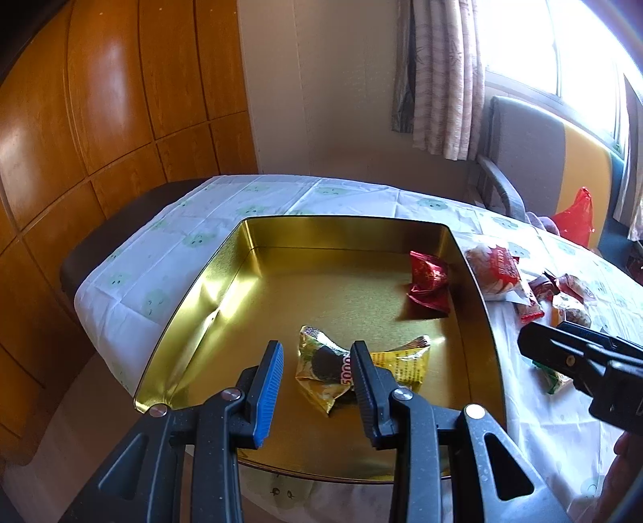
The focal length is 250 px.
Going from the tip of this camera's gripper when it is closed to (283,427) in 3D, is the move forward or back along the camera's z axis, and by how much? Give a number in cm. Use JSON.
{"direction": "forward", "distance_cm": 4.6}

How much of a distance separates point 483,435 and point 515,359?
21.8 cm

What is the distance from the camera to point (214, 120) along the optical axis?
1.167 meters

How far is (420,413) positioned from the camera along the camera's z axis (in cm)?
6.5

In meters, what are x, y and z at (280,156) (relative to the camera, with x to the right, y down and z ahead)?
(-0.250, -0.872, 1.569)

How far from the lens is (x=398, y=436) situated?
0.063m

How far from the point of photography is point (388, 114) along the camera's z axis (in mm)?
1092

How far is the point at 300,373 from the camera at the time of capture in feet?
0.626

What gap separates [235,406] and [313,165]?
1650mm

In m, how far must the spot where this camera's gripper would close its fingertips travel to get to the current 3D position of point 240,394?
0.060

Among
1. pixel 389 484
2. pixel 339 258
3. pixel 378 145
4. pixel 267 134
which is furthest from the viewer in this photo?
pixel 267 134

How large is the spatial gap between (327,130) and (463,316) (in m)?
1.452

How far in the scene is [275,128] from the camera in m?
1.434

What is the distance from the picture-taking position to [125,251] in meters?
0.411

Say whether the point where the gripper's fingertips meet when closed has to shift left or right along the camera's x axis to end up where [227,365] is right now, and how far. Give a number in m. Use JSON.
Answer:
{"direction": "left", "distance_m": 0.086}

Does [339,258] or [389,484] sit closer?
[389,484]

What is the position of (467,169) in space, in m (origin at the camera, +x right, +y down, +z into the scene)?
(0.842, -0.615, 1.080)

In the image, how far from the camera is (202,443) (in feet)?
0.171

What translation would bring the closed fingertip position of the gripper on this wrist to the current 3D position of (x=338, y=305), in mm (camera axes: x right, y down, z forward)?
(25, -7, 137)

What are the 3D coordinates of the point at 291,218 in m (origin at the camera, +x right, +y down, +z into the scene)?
(-0.033, -0.083, 0.318)

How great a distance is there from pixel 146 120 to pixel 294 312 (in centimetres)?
121.9

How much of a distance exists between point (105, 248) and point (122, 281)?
0.238 m

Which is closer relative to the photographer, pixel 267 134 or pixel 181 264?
pixel 181 264

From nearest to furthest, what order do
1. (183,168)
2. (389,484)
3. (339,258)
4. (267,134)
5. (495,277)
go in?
(389,484), (495,277), (339,258), (183,168), (267,134)

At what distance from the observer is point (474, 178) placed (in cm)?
106.9

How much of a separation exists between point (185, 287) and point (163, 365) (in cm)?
14.9

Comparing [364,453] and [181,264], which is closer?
[364,453]
